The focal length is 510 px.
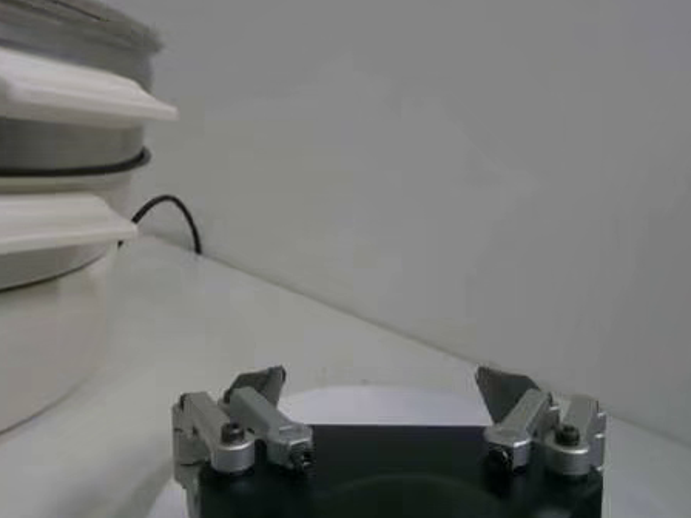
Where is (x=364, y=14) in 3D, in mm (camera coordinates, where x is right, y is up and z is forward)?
(19, 245, 504)

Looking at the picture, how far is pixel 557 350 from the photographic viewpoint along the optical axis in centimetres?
48.0

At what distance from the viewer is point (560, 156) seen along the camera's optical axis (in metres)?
0.451

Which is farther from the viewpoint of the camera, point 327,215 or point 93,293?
point 327,215

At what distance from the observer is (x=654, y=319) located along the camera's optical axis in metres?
0.443

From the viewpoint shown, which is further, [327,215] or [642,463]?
[327,215]

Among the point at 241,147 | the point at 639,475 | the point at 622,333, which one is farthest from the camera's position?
the point at 241,147

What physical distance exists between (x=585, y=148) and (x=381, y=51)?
217 millimetres

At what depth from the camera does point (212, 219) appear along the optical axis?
0.608 metres

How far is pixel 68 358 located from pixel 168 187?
36.2 cm

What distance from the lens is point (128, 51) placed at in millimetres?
262

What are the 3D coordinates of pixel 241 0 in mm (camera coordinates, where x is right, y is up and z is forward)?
(-114, 282, 552)

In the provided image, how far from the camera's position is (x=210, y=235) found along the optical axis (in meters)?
0.612

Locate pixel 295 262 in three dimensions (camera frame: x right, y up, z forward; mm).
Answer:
(-56, -4, 574)

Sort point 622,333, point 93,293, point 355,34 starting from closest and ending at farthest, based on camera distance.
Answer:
point 93,293 < point 622,333 < point 355,34

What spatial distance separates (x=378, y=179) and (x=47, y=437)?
36.0 centimetres

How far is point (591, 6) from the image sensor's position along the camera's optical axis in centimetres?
42.2

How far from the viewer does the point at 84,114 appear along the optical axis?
20.5cm

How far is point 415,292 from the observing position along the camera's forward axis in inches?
20.67

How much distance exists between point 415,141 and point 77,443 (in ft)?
1.243

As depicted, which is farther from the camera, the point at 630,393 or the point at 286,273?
the point at 286,273

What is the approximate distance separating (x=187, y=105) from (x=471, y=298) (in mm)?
393

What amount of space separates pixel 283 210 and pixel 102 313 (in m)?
0.275
